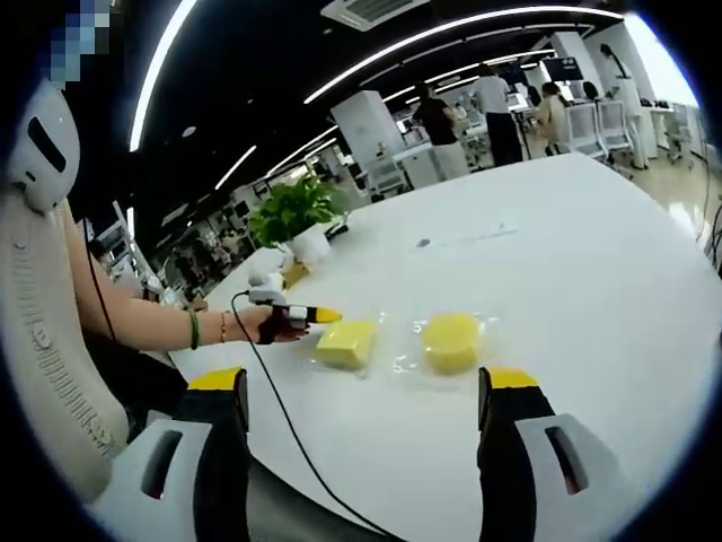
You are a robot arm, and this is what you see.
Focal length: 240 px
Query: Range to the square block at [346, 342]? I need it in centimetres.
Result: around 36 centimetres
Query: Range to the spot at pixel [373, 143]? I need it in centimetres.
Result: around 482 centimetres
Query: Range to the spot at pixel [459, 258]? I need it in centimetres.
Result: around 48 centimetres
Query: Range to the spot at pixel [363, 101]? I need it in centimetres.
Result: around 439 centimetres
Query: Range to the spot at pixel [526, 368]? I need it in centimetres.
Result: around 22 centimetres
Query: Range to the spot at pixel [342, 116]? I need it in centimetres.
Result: around 468 centimetres
